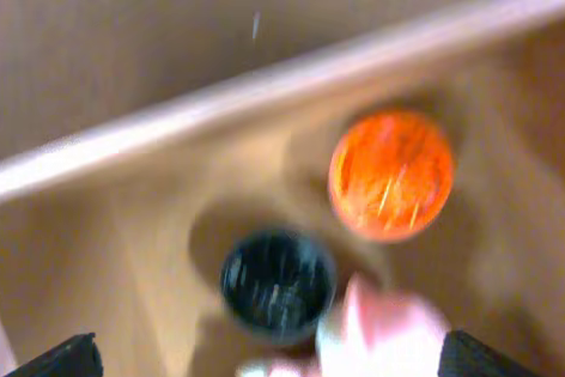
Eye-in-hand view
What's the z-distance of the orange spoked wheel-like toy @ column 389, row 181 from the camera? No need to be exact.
17 centimetres
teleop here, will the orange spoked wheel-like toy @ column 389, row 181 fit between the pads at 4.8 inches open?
yes
